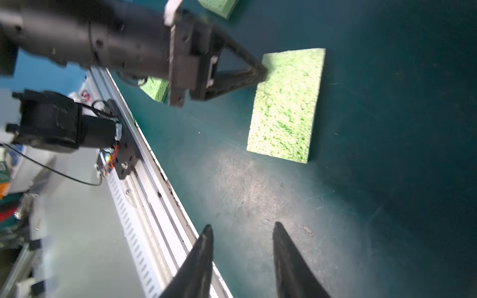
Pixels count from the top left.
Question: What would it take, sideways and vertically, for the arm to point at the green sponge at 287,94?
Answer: 5.5 centimetres to the right, then 4.3 centimetres up.

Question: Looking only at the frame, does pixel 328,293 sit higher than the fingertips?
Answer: No.

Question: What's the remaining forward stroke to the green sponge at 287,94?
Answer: Approximately 12.6 centimetres.

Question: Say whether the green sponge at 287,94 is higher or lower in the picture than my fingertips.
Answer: Higher.

